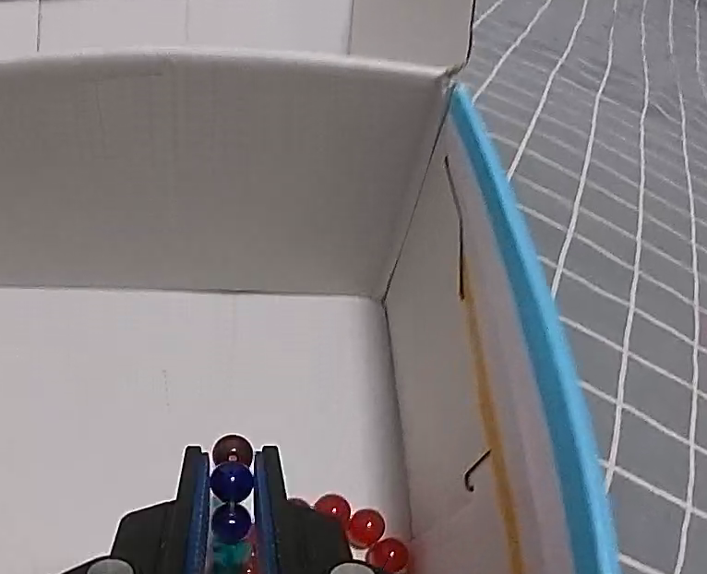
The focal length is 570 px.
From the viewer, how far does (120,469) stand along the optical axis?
0.193 meters

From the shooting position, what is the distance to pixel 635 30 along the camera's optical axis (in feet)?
2.239

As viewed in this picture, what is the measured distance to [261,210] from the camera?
0.707ft

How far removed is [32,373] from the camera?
0.209 meters

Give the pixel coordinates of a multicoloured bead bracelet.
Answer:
(232, 487)

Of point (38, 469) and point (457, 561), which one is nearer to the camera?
point (457, 561)

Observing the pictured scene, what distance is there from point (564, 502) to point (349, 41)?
0.356 metres

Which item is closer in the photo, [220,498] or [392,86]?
[220,498]

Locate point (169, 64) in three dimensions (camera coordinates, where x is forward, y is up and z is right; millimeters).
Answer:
(162, 71, -55)

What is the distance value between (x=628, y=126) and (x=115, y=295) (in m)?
0.463

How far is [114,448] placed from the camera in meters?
0.198

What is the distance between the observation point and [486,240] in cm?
15.1

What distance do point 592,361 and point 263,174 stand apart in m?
0.186

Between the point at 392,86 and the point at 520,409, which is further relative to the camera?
the point at 392,86

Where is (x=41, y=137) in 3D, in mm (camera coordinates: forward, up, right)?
(173, 55, -107)

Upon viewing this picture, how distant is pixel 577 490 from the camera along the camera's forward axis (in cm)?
10.2

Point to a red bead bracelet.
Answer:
(361, 538)

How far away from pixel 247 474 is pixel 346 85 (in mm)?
126

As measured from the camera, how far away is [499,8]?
615 mm
